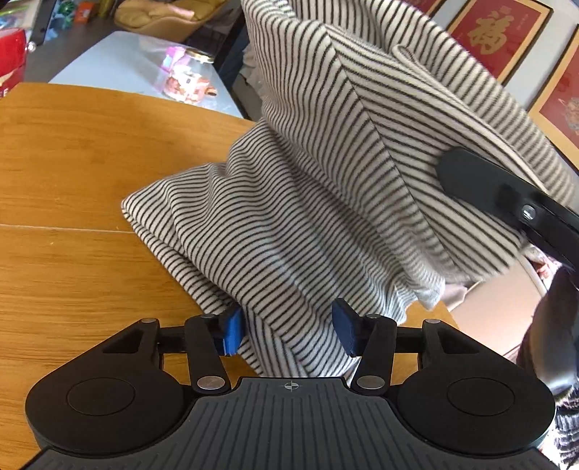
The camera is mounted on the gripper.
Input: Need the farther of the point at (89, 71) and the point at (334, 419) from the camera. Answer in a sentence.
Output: Ranking the point at (89, 71) and the point at (334, 419) by depth, the farther comes out as the point at (89, 71).
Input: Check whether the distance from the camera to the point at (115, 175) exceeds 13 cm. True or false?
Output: True
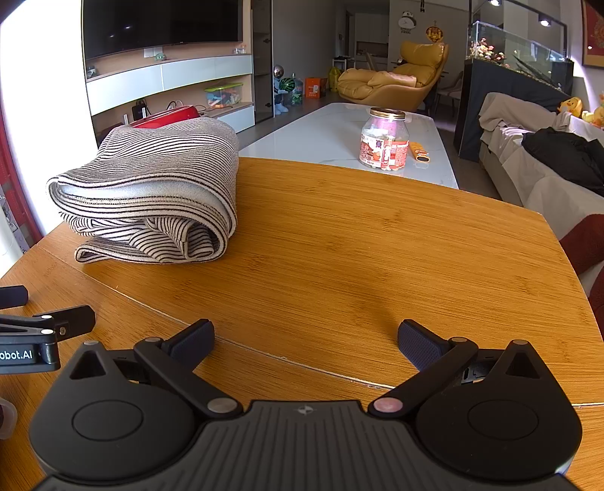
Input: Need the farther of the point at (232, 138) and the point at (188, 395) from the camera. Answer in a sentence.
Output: Ranking the point at (232, 138) and the point at (188, 395) by depth, the farther comes out as the point at (232, 138).
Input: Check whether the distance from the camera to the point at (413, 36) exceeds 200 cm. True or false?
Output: True
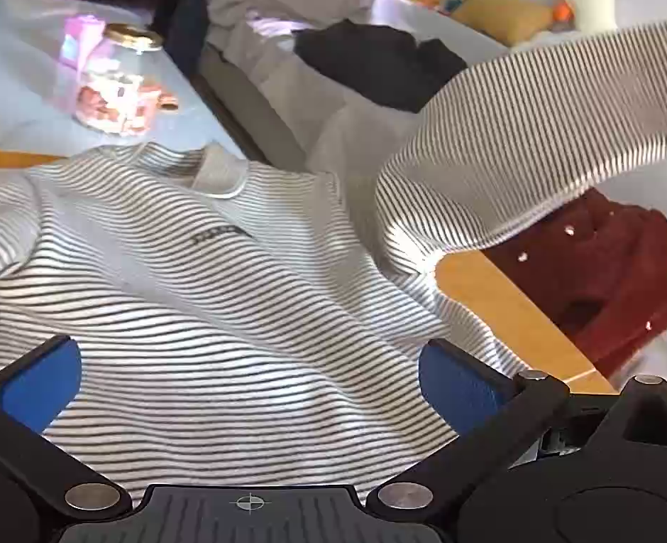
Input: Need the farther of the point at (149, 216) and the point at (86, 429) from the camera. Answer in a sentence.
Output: Ranking the point at (149, 216) and the point at (86, 429) by depth, the farther comes out as the point at (149, 216).
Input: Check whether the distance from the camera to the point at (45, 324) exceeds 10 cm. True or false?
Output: True
